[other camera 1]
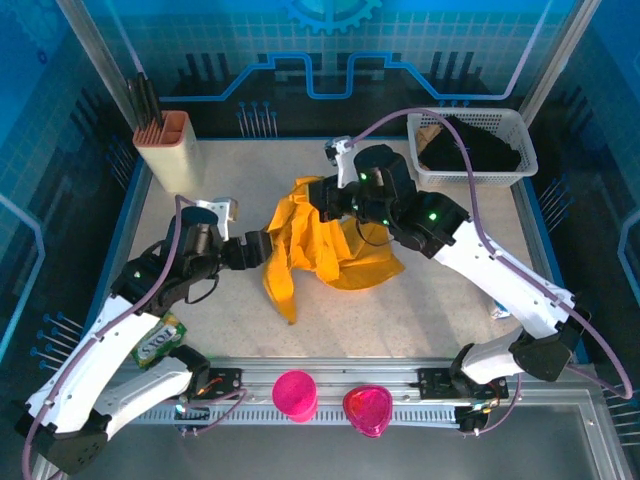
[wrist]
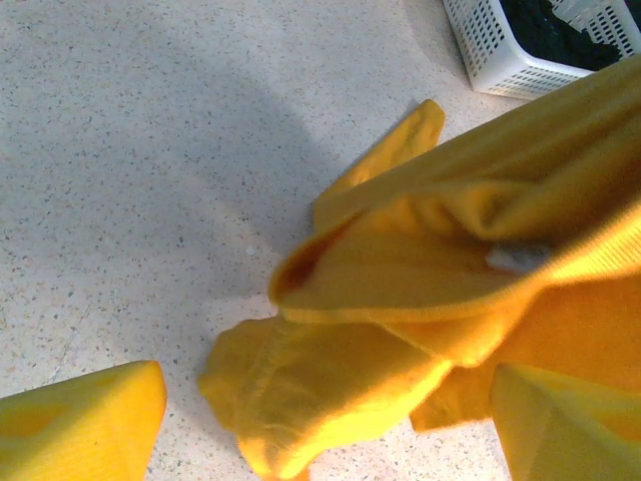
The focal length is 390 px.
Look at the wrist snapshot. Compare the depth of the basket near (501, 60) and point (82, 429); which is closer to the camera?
Point (82, 429).
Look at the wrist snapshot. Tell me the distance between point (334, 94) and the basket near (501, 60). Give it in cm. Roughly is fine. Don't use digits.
Twenty-four centimetres.
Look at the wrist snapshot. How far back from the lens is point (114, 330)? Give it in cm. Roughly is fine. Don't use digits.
Thirty centimetres.
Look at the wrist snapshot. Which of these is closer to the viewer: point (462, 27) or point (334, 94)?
Point (334, 94).
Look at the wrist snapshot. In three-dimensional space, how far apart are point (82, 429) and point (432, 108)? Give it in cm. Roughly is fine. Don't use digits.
Fifty-five centimetres.
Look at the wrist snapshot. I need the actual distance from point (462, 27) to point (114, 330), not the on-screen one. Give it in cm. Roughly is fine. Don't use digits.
Sixty-two centimetres.
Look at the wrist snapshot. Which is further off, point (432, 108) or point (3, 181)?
Point (432, 108).
